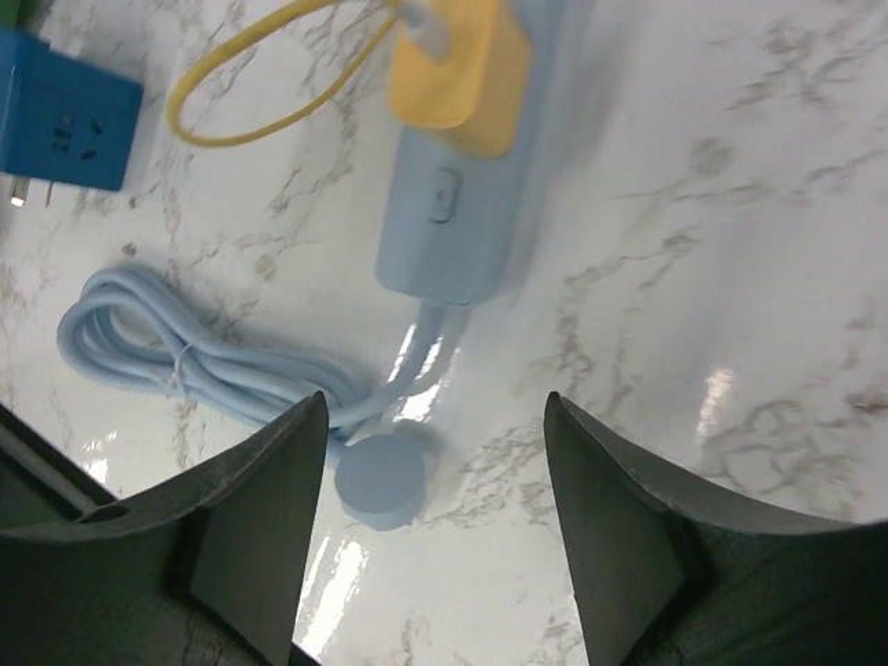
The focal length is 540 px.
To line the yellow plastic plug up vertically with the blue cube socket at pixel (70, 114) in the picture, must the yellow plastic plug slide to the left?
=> yes
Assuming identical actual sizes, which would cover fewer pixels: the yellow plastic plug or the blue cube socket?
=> the blue cube socket
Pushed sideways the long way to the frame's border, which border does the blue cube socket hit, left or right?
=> right
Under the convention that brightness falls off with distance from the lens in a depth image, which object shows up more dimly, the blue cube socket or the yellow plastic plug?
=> the blue cube socket
